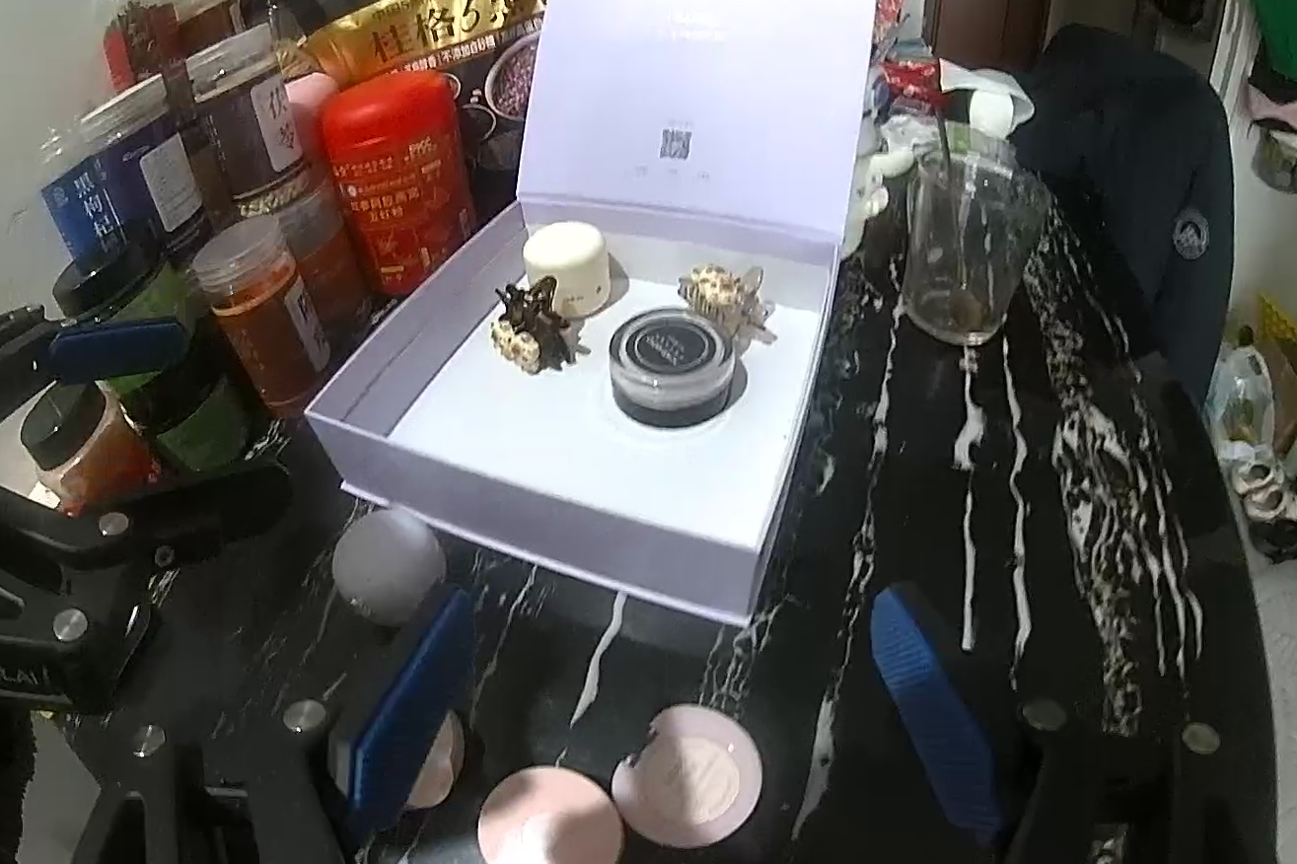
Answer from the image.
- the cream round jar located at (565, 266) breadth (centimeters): 5
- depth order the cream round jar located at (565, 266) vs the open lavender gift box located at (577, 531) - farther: cream round jar
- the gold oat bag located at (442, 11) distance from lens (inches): 14
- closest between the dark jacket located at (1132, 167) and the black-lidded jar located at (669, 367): black-lidded jar
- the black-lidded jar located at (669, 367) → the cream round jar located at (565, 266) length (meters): 0.10
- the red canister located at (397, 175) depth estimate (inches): 14
